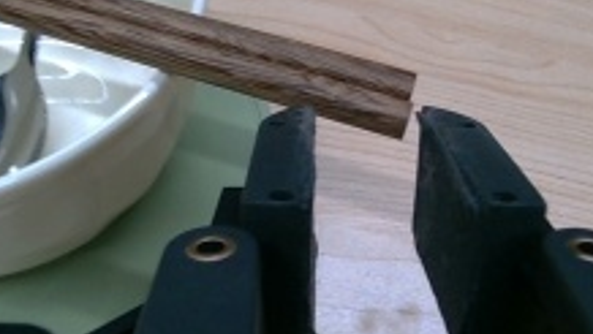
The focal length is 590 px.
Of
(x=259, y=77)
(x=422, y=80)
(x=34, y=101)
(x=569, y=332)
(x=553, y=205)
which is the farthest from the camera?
(x=422, y=80)

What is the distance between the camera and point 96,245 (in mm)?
168

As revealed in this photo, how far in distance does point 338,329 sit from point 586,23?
17.0 cm

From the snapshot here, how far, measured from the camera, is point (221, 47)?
0.330ft

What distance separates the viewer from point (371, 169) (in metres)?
0.193

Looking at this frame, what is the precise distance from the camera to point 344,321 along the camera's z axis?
0.537 ft

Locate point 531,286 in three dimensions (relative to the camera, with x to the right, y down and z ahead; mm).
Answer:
(30, 15, 76)

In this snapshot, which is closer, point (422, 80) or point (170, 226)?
point (170, 226)

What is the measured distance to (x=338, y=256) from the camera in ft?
0.572

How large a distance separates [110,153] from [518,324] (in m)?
0.078

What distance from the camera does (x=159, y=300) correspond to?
0.063 metres

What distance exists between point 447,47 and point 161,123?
0.138 m

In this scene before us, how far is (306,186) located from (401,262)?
104 mm

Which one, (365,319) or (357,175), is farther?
(357,175)

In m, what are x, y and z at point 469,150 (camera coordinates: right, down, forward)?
(0.026, -0.002, 0.088)

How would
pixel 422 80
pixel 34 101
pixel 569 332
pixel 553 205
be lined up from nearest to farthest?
pixel 569 332, pixel 34 101, pixel 553 205, pixel 422 80

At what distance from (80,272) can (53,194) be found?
0.193ft

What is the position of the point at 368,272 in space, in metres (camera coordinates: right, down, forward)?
(0.021, 0.030, 0.172)

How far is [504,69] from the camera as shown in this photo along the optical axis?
8.75 inches

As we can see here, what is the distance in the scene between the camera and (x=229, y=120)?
0.646 feet

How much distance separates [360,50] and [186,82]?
0.115 meters

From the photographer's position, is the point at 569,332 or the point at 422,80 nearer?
the point at 569,332

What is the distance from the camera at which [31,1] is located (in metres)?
0.106
